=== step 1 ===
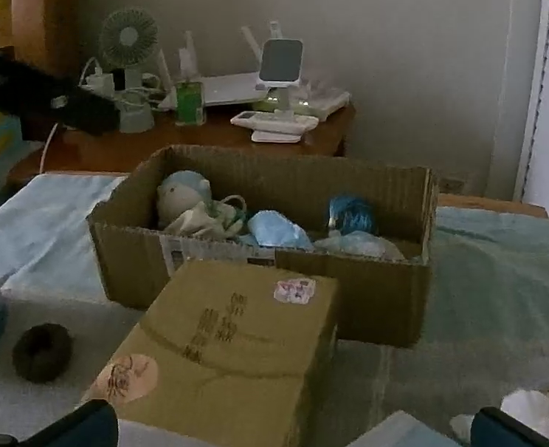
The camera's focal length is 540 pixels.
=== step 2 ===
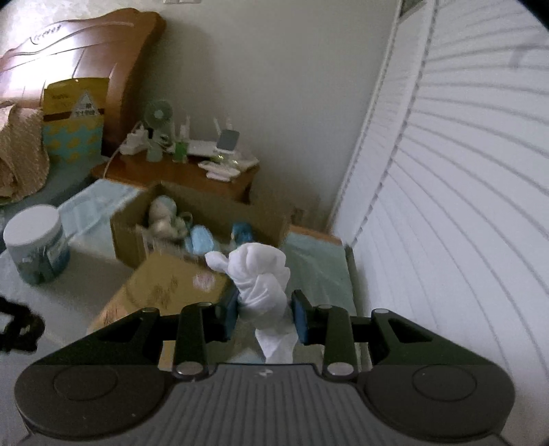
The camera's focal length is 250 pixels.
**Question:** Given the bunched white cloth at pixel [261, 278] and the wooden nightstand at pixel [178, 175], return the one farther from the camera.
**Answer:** I'd go with the wooden nightstand.

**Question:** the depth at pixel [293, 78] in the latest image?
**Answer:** I'd estimate 31.2 in.

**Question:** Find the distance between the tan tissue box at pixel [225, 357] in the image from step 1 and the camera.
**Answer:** Looks like 9.6 in.

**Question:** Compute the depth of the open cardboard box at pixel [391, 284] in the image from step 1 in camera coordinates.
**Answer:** The camera is 12.2 in from the open cardboard box at pixel [391, 284] in the image from step 1.

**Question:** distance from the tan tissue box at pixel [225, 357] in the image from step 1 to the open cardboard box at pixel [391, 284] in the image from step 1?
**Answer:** About 4.5 in.

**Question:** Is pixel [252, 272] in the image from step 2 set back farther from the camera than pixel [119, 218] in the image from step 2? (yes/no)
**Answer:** No

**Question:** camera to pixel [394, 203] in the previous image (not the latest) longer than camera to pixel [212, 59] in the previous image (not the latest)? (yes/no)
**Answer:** No

